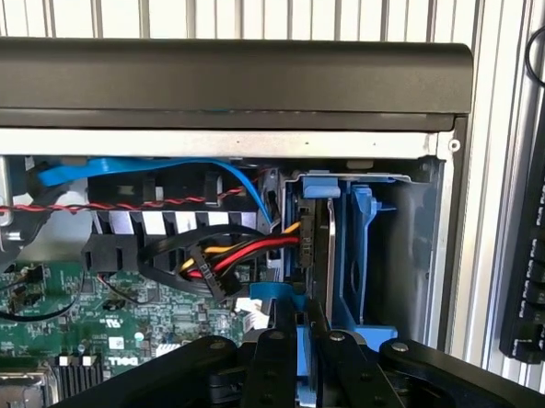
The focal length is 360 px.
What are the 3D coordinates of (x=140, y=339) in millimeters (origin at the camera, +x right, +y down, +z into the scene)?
(-118, 122, 320)

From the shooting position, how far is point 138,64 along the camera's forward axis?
14.5 centimetres

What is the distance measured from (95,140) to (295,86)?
8.6 centimetres

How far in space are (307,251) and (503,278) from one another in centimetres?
27.4

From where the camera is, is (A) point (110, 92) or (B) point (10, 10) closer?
(A) point (110, 92)

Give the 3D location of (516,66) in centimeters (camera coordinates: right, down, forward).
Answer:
(21.2, -11.9, 31.4)

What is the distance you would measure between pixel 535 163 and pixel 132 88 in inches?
13.09

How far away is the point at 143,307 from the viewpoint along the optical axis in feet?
1.057

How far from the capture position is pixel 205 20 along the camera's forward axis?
30.7cm

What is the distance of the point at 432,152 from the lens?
0.152 m

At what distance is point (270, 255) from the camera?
0.235 m

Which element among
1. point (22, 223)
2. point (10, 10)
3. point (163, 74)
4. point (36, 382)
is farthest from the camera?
point (36, 382)

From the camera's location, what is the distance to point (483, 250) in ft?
1.122

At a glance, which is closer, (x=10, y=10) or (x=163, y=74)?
(x=163, y=74)

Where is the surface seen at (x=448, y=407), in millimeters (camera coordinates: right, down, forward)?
(43, 50, 87)

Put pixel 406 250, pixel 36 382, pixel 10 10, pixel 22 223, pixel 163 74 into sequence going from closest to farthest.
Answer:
pixel 163 74, pixel 22 223, pixel 406 250, pixel 10 10, pixel 36 382

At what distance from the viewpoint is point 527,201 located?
32.1 cm

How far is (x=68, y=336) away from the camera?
32.6cm

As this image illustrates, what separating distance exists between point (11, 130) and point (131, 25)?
199 millimetres

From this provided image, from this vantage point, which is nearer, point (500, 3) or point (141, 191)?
point (141, 191)

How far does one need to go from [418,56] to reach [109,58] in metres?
0.126

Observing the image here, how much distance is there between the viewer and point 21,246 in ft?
0.579

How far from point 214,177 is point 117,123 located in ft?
0.245
